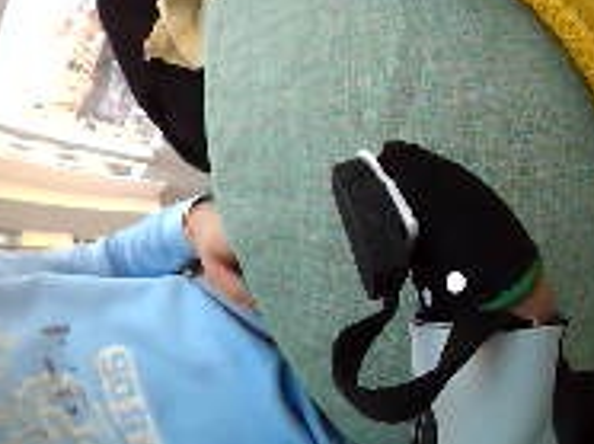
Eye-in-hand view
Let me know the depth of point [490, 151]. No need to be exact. Roughly 0.10 metres.
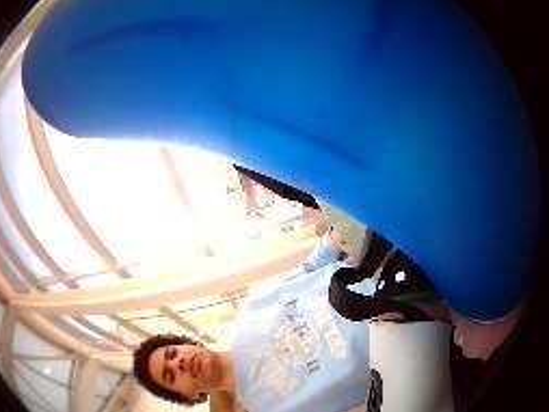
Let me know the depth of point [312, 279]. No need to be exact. Roughly 0.42 metres.
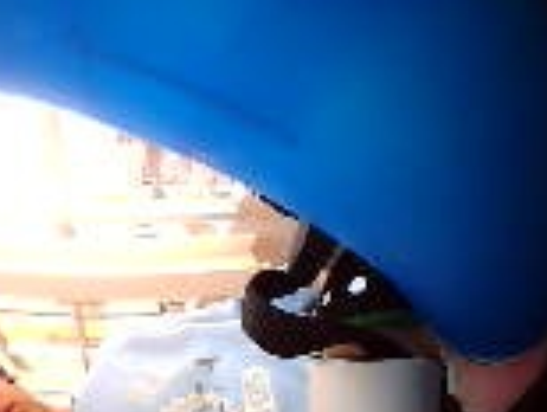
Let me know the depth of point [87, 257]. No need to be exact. Roughly 1.08 metres.
